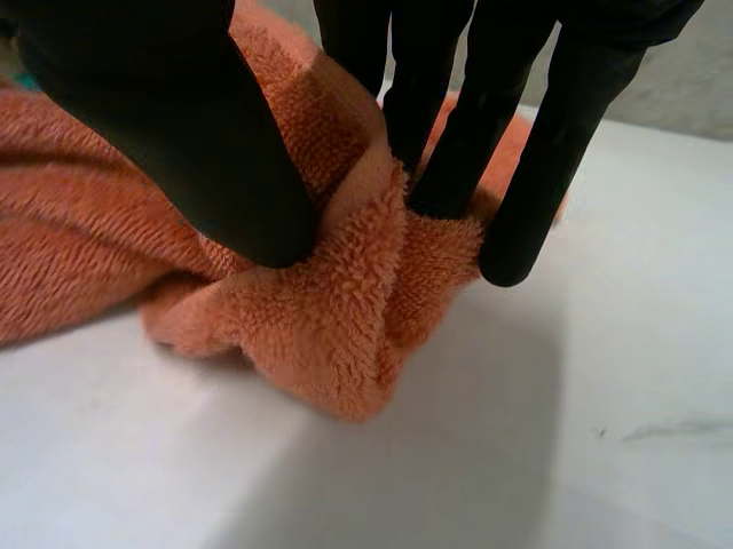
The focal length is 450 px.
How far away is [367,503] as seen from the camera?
0.114 metres

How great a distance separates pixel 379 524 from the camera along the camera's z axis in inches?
4.33

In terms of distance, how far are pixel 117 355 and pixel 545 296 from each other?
0.165 m

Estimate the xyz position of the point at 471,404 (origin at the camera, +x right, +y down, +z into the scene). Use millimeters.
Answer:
(34, 41, 139)

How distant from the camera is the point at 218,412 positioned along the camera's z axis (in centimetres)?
13.0

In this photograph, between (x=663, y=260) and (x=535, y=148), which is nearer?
(x=535, y=148)

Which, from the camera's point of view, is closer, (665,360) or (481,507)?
(481,507)

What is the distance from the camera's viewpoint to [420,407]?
5.39 inches

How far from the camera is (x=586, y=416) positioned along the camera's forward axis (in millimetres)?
140

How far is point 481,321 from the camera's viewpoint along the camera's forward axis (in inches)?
6.77

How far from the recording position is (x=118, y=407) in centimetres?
12.9

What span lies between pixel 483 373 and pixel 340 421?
0.051 m

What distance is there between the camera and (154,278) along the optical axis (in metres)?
0.161

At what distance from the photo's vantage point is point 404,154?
15.2 cm

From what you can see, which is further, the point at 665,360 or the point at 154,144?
the point at 665,360

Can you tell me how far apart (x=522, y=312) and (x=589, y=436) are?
0.057 meters

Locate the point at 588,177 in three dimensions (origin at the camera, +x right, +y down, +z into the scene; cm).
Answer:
(16.8, -6.9, 33.5)

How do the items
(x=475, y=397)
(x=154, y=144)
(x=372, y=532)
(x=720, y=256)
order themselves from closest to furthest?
(x=154, y=144)
(x=372, y=532)
(x=475, y=397)
(x=720, y=256)

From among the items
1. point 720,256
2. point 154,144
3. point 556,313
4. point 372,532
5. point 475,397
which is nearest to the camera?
point 154,144

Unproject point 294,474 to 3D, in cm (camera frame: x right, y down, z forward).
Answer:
(-1.8, 5.4, 11.8)

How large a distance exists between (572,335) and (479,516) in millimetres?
86

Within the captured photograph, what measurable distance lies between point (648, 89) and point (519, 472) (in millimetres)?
554

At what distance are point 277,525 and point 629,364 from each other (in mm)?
131
